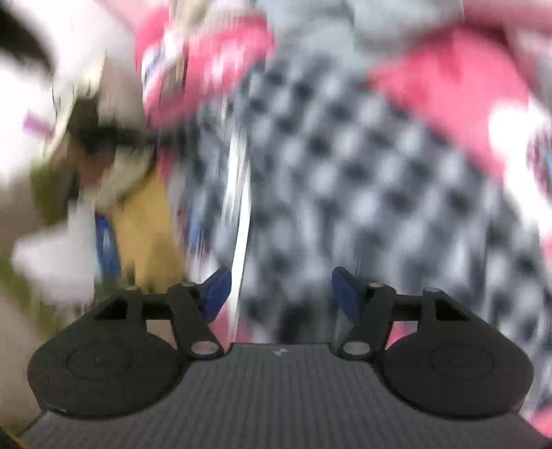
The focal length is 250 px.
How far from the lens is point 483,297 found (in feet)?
0.714

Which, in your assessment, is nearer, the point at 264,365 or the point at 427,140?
the point at 264,365

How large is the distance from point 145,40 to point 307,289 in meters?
0.933

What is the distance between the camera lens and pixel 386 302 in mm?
79

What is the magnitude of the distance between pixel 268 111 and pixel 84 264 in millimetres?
1151

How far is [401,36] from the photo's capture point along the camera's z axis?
0.944 ft

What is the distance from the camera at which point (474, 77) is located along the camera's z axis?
27.1 centimetres

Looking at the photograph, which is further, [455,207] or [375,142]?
[375,142]

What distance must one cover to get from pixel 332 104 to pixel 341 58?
9.5 centimetres

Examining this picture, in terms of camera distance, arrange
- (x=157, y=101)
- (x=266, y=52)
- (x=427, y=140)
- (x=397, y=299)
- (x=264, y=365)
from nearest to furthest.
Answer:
(x=264, y=365) < (x=397, y=299) < (x=427, y=140) < (x=266, y=52) < (x=157, y=101)

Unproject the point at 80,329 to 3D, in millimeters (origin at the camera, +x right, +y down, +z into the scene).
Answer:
(-57, 33, 51)

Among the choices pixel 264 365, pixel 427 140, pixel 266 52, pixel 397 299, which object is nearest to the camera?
pixel 264 365

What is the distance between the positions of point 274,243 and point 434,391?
0.986 feet

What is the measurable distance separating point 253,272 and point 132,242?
3.420 feet

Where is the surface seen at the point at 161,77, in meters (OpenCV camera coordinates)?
(-0.300, -0.340, 0.535)

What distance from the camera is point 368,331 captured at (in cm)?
6.3

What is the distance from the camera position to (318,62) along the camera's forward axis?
360mm

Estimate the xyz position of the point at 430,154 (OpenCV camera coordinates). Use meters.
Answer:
(0.185, -0.073, 0.276)

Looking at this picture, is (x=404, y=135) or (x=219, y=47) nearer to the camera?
(x=404, y=135)

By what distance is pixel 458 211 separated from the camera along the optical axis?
0.250m

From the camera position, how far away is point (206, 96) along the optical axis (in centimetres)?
44.7

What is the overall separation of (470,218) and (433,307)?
9.49 inches

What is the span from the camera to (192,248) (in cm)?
38.3
